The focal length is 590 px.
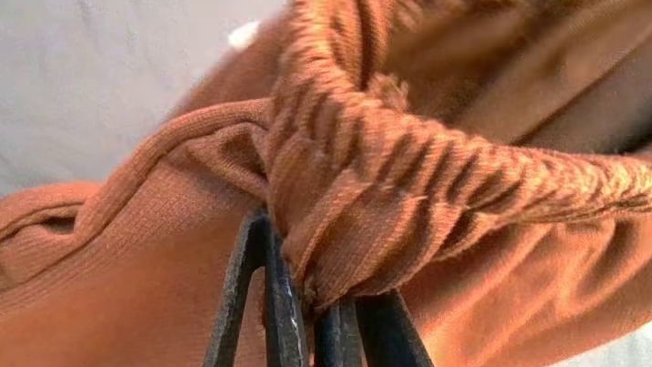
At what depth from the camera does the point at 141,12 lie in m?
0.751

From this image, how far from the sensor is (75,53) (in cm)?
67.3

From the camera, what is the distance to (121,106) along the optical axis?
0.685 m

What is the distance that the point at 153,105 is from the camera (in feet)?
2.337

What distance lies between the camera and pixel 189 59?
0.772 metres
